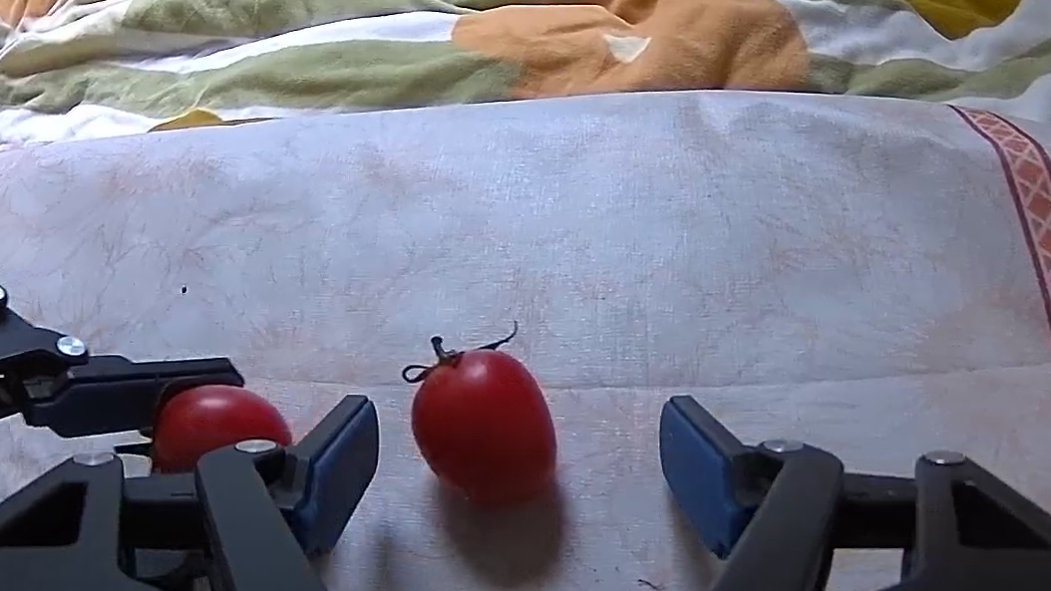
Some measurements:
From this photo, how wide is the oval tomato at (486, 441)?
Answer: Approximately 3.1 centimetres.
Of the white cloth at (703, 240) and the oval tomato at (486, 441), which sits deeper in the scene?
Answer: The white cloth is further.
